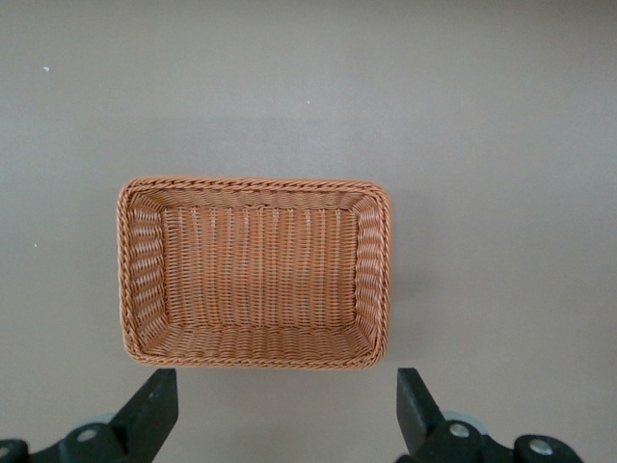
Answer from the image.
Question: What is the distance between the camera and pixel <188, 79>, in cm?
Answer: 50.5 cm

